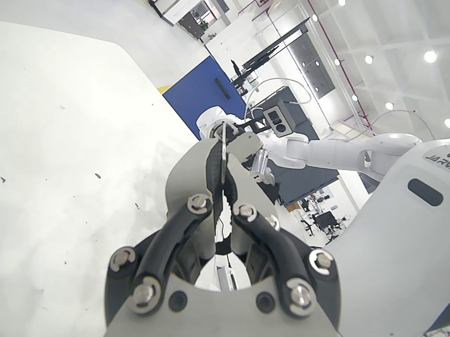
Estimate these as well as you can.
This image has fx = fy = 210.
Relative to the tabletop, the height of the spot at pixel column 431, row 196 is 0.415 metres.
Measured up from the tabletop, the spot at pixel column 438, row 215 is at 0.401 metres.
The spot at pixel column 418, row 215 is 0.382 metres above the tabletop.
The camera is 0.256 metres above the tabletop.
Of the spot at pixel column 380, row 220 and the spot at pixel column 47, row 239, the spot at pixel column 47, row 239 is lower.
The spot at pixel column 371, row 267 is 0.271 metres above the tabletop.
